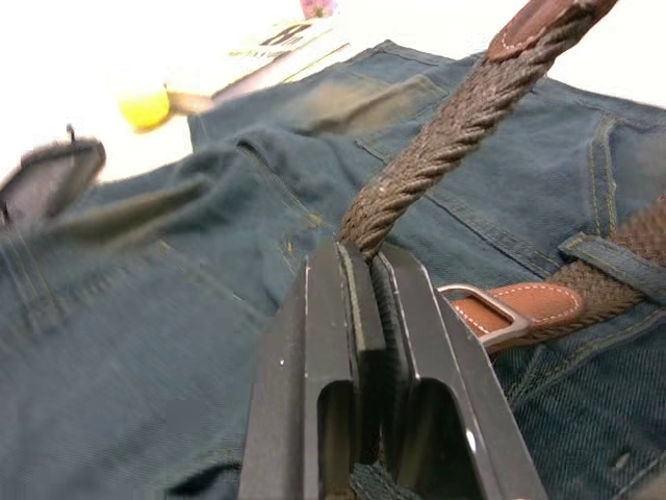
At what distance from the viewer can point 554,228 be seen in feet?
0.704

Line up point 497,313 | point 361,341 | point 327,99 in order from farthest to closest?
point 327,99, point 497,313, point 361,341

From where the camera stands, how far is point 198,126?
48.9 cm

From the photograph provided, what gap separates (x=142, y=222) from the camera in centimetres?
32.0

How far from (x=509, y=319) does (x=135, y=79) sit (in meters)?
0.617

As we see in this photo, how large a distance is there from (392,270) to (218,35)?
0.691 m

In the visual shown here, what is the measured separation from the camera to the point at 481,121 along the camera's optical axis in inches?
3.15

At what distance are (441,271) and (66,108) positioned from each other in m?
0.554

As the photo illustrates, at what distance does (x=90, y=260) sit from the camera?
29.6 cm

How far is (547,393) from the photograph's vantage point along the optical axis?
0.154 m

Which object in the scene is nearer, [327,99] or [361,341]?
[361,341]

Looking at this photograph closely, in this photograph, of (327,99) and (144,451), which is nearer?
(144,451)

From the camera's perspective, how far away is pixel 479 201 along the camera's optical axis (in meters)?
0.253

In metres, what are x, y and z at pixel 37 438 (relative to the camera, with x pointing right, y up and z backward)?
(-0.145, -0.096, -0.204)

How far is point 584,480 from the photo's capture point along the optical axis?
132mm

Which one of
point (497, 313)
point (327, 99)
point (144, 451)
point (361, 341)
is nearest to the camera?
point (361, 341)

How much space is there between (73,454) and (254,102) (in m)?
0.412

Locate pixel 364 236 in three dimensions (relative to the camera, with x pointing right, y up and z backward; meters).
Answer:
(0.007, 0.002, -0.084)

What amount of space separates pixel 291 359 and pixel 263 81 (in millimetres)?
538

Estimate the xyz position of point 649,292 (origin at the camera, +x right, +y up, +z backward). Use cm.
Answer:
(13.1, -1.9, -16.7)

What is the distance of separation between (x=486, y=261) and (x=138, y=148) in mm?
478

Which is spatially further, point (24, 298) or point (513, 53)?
point (24, 298)

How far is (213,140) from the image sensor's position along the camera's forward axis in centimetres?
45.1
